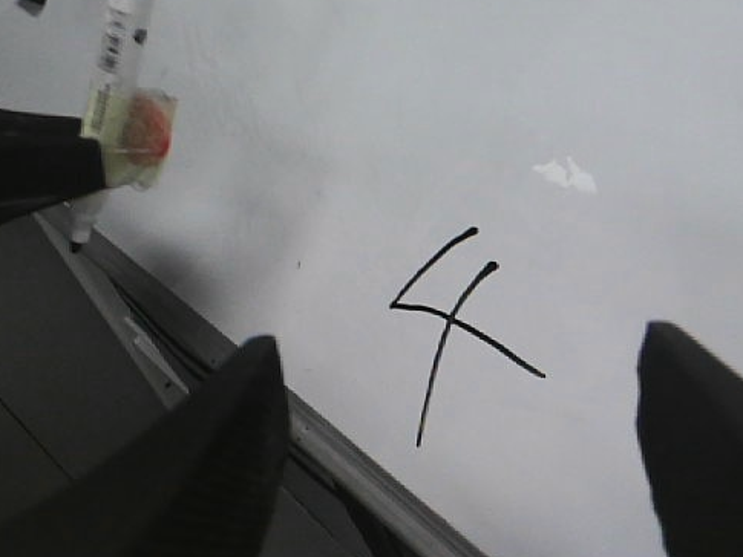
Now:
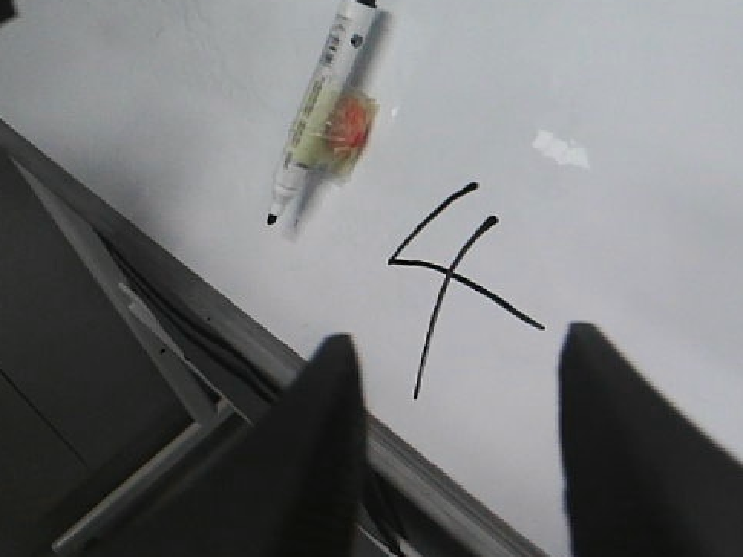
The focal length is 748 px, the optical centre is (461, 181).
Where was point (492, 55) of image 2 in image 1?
[490, 99]
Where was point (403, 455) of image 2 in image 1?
[406, 504]
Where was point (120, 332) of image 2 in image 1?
[131, 362]
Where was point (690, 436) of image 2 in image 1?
on the gripper
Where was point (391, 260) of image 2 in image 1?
[393, 305]
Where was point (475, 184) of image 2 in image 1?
[475, 229]
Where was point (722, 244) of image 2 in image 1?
[723, 294]
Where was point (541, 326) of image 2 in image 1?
[542, 374]
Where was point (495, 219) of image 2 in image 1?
[495, 265]
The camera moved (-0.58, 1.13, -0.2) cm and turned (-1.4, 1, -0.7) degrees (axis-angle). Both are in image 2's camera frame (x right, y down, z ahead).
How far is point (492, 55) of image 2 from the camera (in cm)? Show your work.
Match in image 1: (490, 99)
Lens distortion: small
Corrected for the turn = (490, 99) rotated by (1.4, -1, 0.7) degrees = (478, 81)
Disparity in y = 81 − 55 = 26 px
Pixels from centre = 81 − 181 = -100 px
Depth = (focal length × move down − pixels from centre × move ahead) ÷ disparity = (748 × 1.13 − (-100) × (-0.2)) ÷ 26 = (845.24 − 20) ÷ 26 = 825.24 ÷ 26 = 31.7 cm
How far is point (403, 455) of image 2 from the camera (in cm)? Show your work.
Match in image 1: (406, 504)
Lens distortion: small
Corrected for the turn = (406, 504) rotated by (1.4, -1, 0.7) degrees = (390, 482)
Disparity in y = 482 − 455 = 27 px
Pixels from centre = 482 − 181 = 301 px
Depth = (focal length × move down − pixels from centre × move ahead) ÷ disparity = (748 × 1.13 − 301 × (-0.2)) ÷ 27 = (845.24 − (-60.2)) ÷ 27 = 905.44 ÷ 27 = 33.5 cm
